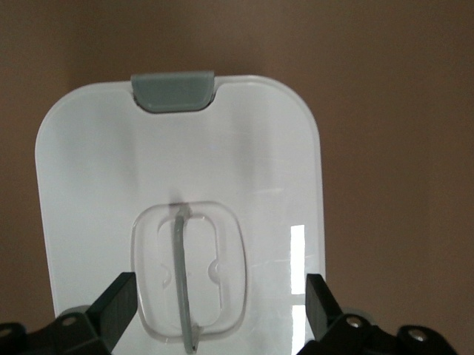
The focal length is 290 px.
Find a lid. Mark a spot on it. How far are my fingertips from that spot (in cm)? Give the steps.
Where the fingertips would meet: at (221, 289), depth ≈ 16.4 cm
Lid: at (200, 201), depth ≈ 24.0 cm
Ahead = object depth - fingertip depth = 24.0 - 16.4 = 7.6 cm
Right of the fingertips ≈ -2.2 cm
Down from the fingertips ≈ -4.5 cm
Distance = √(ahead² + right² + down²) = √(7.6² + (-2.2)² + (-4.5)²) = 9.1 cm
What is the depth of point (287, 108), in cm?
23.4
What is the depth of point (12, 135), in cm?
36.7
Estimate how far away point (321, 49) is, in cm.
38.4
